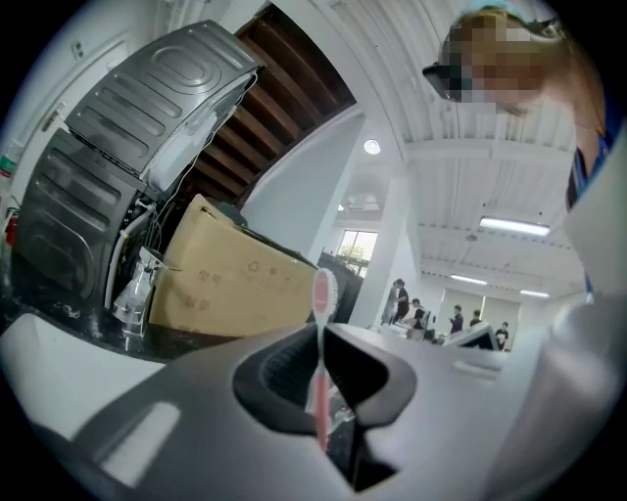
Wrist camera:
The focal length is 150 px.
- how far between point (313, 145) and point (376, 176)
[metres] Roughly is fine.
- Approx. 1.2 m
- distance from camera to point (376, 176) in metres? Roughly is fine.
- Approx. 2.2 m
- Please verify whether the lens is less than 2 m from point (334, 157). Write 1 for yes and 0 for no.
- 1
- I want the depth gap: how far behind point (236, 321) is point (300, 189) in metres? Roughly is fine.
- Approx. 0.9 m
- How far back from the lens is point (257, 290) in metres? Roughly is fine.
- Approx. 0.4 m
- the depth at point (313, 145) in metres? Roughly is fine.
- Approx. 1.5 m
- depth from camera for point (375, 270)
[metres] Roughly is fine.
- Approx. 1.4 m
